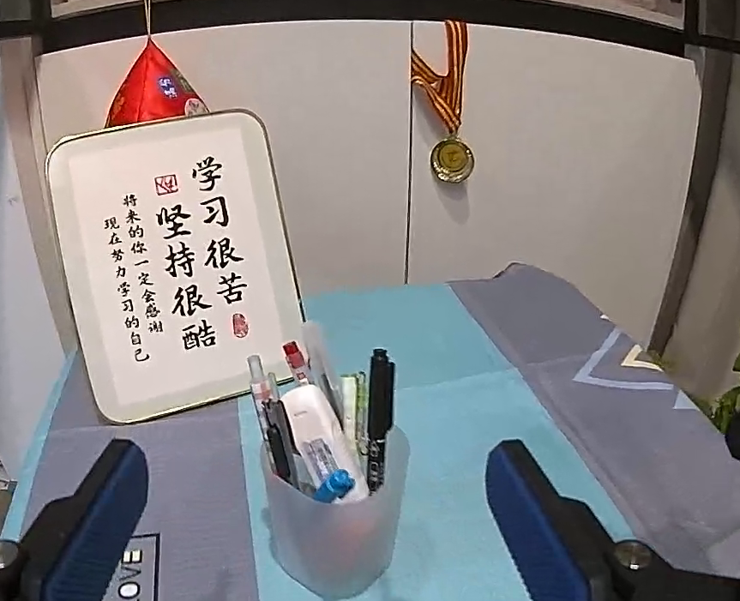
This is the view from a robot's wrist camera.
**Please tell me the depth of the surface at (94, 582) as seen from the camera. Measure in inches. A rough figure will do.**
About 3 in.

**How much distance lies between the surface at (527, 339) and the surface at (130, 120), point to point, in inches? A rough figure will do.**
Estimated: 20 in.

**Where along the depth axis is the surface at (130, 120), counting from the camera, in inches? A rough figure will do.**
About 21 in.

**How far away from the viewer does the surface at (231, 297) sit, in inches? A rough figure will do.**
17 in, roughly.

